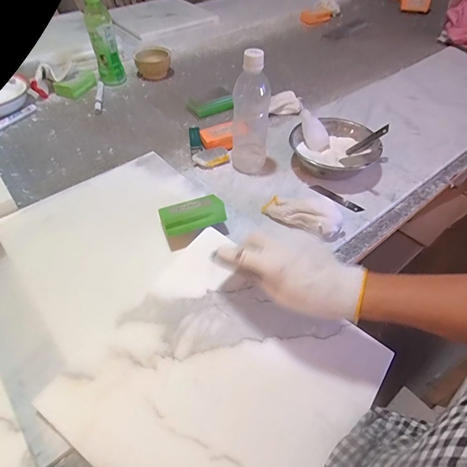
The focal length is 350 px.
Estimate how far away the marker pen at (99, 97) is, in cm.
86.7
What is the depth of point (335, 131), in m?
0.635
